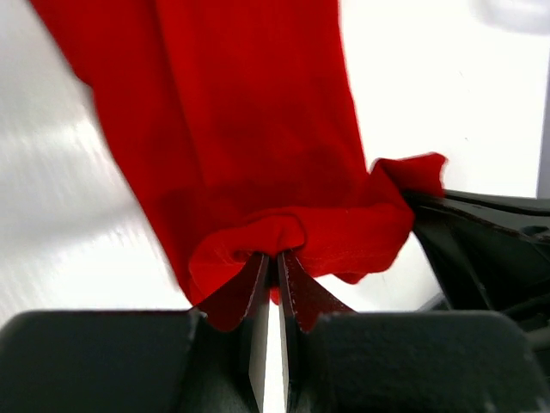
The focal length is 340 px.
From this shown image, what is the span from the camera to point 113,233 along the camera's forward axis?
192 millimetres

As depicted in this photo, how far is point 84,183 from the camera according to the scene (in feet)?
0.58

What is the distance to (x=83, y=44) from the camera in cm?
16.5

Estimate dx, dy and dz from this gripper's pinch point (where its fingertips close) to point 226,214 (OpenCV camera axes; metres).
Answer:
(-0.028, -0.015, 0.054)

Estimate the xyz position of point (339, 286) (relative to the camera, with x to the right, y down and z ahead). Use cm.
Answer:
(5.6, 6.8, 30.4)

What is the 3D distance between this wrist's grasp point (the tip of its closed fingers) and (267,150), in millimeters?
75

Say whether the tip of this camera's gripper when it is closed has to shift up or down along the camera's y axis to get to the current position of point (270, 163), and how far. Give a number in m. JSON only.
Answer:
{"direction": "up", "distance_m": 0.046}

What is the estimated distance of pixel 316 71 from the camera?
20.5cm

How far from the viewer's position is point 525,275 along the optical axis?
149 millimetres

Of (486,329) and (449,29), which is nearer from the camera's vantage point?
(486,329)

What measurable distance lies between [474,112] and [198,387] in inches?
16.29

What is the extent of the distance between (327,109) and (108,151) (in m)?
0.13

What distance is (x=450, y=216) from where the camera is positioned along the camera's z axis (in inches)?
7.09

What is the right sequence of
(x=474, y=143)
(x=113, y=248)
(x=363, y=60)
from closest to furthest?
(x=113, y=248) < (x=363, y=60) < (x=474, y=143)

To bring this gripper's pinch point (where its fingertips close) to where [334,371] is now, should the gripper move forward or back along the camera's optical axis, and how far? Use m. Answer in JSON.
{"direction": "back", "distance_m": 0.113}

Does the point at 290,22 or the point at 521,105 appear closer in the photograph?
the point at 290,22

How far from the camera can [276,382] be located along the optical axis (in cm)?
28.4

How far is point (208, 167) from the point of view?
0.20m

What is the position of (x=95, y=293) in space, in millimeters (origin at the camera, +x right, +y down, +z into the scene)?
(-105, 47, 194)

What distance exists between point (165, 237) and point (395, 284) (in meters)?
0.25

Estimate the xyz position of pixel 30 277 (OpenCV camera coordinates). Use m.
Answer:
(-0.129, 0.034, 0.175)

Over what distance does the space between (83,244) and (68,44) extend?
0.335 ft

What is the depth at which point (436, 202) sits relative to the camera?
0.19 meters

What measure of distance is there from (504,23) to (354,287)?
323mm

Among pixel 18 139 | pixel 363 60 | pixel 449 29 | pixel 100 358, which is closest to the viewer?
pixel 100 358

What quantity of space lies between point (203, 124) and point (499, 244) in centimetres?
16.3

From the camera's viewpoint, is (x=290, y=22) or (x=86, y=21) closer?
(x=86, y=21)
